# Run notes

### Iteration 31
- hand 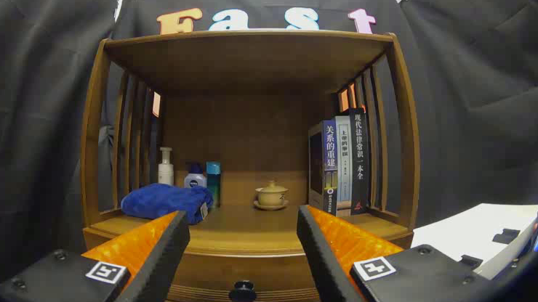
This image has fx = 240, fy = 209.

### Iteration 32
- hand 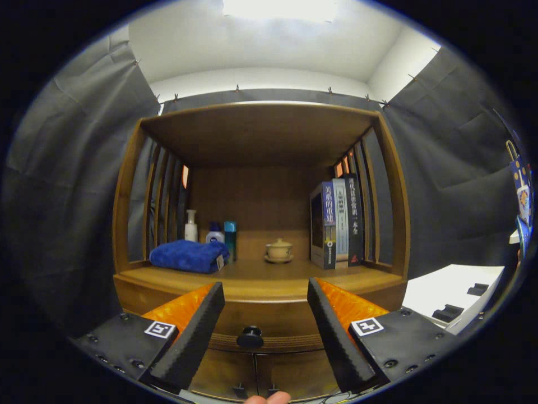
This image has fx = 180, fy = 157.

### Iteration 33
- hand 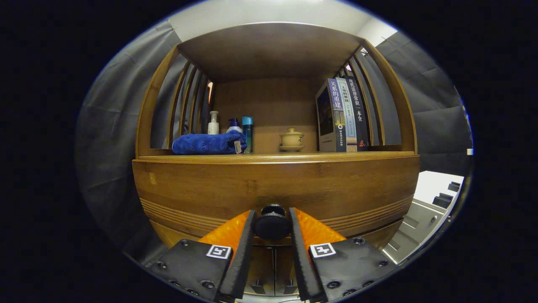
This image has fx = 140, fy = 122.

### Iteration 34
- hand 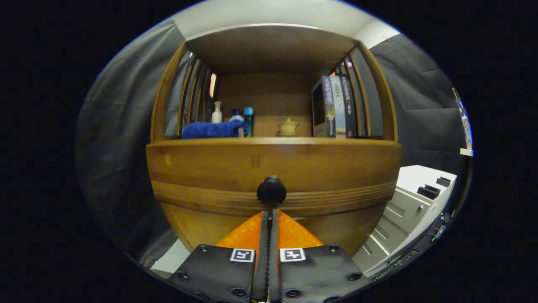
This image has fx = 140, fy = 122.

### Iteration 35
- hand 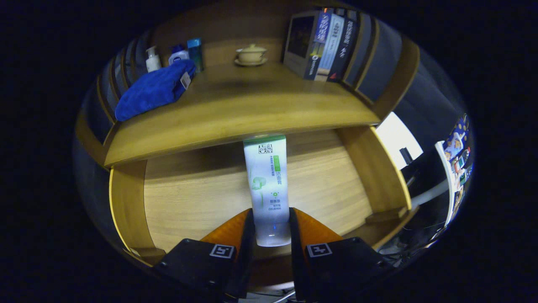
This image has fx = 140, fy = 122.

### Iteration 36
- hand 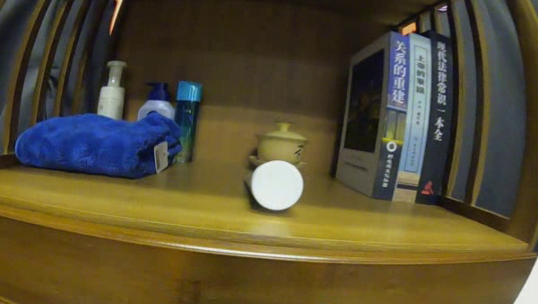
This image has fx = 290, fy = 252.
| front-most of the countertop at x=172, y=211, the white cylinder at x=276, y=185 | the countertop |
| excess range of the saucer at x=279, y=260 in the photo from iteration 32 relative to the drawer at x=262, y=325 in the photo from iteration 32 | 29.4 cm |
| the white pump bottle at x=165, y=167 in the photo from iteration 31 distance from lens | 63.2 cm |
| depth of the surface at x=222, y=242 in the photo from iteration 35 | 7.2 cm |
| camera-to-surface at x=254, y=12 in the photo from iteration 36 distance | 50.4 cm |
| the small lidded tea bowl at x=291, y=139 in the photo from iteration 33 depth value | 45.2 cm |
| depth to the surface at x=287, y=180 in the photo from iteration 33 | 16.0 cm |
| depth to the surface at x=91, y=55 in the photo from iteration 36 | 41.8 cm |
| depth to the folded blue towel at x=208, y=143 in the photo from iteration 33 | 29.4 cm |
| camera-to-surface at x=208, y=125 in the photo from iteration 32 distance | 42.1 cm |
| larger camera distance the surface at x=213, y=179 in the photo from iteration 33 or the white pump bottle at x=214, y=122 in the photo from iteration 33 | the white pump bottle at x=214, y=122 in the photo from iteration 33 |
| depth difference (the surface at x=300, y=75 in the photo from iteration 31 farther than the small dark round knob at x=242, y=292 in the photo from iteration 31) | 27.2 cm |
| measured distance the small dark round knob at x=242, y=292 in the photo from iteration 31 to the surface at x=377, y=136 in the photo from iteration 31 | 44.0 cm |
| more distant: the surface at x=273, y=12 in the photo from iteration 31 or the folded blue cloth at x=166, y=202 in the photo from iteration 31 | the surface at x=273, y=12 in the photo from iteration 31 |
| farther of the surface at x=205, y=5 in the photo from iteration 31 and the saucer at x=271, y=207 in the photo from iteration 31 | the surface at x=205, y=5 in the photo from iteration 31 |
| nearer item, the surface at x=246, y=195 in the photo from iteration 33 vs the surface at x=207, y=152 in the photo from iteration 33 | the surface at x=246, y=195 in the photo from iteration 33 |
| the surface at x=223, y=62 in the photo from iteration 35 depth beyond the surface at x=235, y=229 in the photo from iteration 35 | 19.1 cm |
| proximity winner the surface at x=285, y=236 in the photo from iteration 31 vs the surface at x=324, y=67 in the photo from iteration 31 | the surface at x=285, y=236 in the photo from iteration 31 |
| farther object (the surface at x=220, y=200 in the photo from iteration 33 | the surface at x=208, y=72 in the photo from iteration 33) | the surface at x=208, y=72 in the photo from iteration 33 |
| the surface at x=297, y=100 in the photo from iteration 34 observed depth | 58.1 cm |
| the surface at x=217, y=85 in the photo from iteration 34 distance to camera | 57.6 cm |
